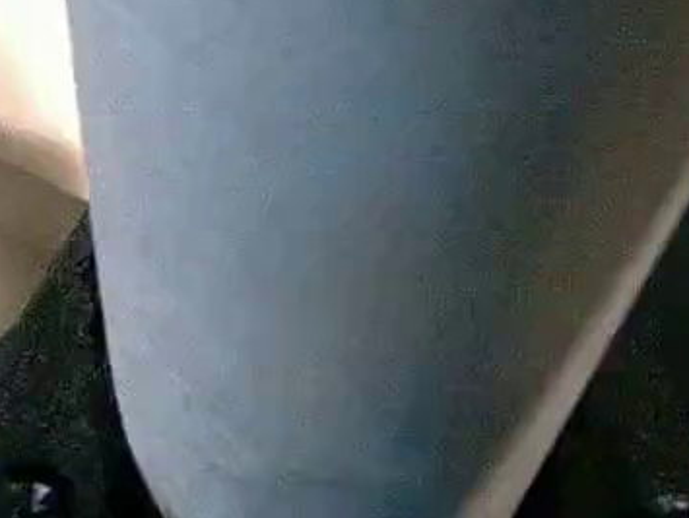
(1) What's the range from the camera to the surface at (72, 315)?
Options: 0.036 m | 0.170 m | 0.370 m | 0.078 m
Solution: 0.078 m
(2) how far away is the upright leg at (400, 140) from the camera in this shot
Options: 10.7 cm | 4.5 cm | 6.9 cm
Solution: 4.5 cm
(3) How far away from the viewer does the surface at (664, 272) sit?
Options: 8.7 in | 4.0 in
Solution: 8.7 in
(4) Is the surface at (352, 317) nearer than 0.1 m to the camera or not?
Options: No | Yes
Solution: Yes
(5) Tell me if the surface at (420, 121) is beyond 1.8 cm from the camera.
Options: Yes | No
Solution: Yes
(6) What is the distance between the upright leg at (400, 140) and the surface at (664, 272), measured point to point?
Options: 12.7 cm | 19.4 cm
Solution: 19.4 cm
